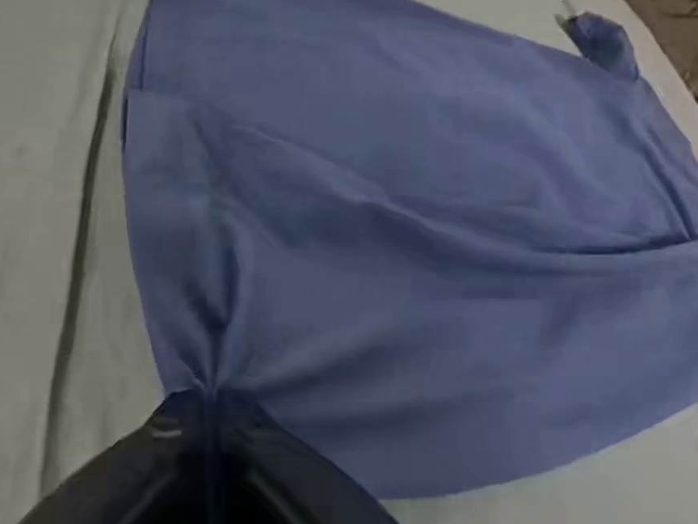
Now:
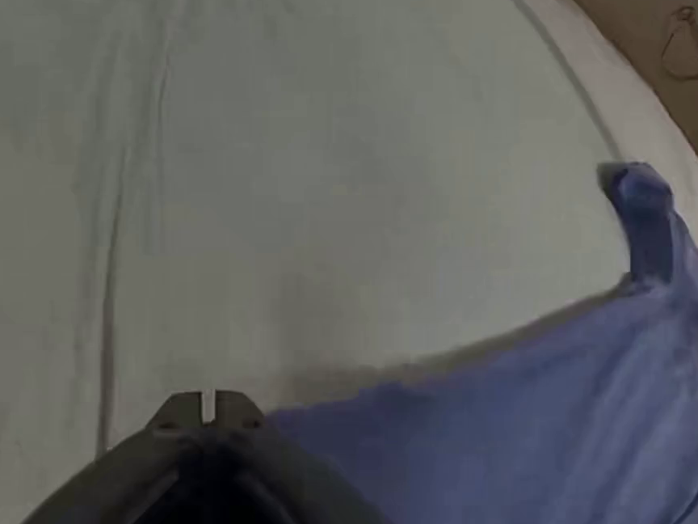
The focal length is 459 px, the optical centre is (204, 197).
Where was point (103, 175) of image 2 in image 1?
out of view
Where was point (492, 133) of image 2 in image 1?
[463, 3]
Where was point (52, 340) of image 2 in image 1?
[56, 84]
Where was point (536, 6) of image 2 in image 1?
out of view
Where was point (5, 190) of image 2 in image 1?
out of view
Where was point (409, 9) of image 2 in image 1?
out of view
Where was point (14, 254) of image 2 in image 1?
[31, 30]
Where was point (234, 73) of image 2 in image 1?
out of view
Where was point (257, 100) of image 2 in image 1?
out of view
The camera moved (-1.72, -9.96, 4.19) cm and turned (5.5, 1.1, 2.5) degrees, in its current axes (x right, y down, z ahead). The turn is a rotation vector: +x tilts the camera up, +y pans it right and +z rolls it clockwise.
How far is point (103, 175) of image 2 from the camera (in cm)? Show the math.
Match in image 1: out of view, so can't triangulate
Estimated depth ≈ 25.2 cm
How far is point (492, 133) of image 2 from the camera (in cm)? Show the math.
Match in image 1: (463, 3)
Lens distortion: too large to triangulate
Estimated depth ≈ 33.7 cm
